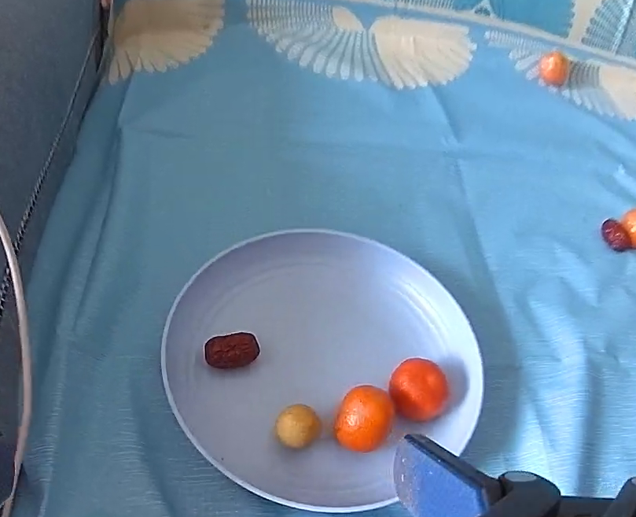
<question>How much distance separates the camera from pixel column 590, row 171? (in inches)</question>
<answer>Around 21.7 inches</answer>
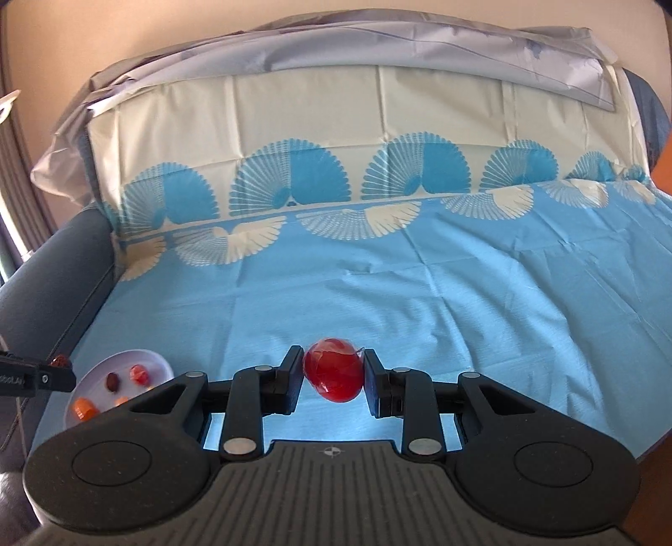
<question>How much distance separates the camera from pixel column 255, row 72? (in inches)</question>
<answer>Around 21.8 inches</answer>
